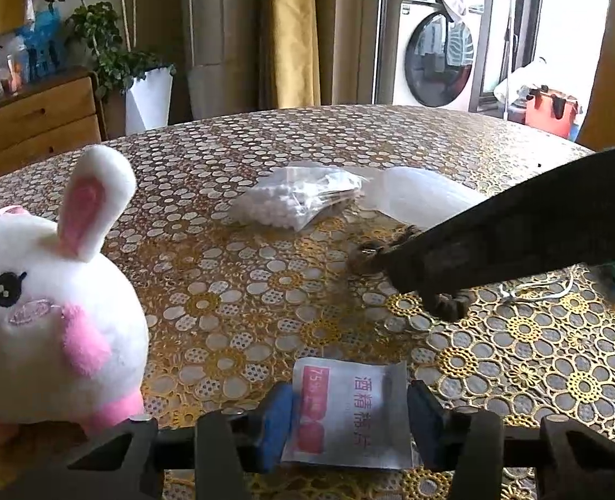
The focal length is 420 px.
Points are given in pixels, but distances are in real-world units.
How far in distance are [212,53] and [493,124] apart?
1227 mm

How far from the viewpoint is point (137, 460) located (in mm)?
73

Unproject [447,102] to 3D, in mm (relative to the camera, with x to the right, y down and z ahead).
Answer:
(648, -717, 1829)

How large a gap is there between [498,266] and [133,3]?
168.9 cm

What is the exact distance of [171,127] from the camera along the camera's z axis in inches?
19.38

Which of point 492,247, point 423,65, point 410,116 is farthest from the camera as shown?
point 423,65

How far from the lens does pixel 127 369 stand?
0.135 meters

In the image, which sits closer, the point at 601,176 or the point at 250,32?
the point at 601,176

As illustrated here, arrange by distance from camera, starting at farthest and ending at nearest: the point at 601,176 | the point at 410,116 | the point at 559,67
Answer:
the point at 559,67
the point at 410,116
the point at 601,176

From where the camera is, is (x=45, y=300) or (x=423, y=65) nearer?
(x=45, y=300)

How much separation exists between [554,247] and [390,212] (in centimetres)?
19.5

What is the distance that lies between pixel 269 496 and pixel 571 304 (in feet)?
0.647

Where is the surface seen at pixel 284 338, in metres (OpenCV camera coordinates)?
(-0.011, 0.042, 0.198)

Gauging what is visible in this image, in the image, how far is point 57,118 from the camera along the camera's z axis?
1199 mm

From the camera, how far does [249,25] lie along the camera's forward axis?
1.367 metres

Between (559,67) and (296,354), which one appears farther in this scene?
(559,67)

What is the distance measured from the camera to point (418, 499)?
127mm

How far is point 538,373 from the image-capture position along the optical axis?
17.1 centimetres

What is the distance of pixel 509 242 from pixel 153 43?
1.701m

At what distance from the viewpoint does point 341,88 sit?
4.889ft

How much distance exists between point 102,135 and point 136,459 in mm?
1565

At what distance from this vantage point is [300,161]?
1.135 ft

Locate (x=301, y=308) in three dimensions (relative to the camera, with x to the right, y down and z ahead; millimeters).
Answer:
(-3, 30, 215)
